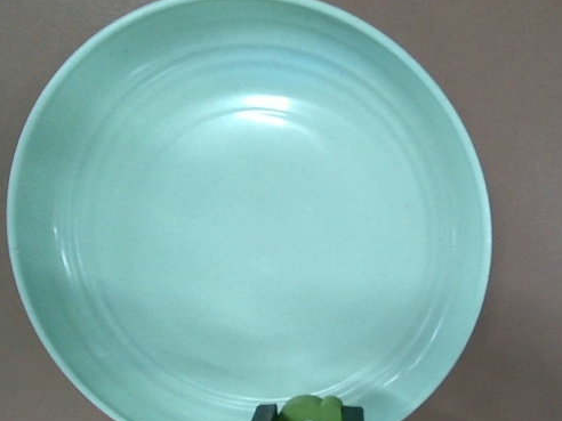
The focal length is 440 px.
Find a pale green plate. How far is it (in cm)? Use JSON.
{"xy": [247, 215], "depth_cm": 20.0}
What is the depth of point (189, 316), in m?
0.210
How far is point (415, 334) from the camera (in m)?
0.203
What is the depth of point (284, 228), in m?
0.201
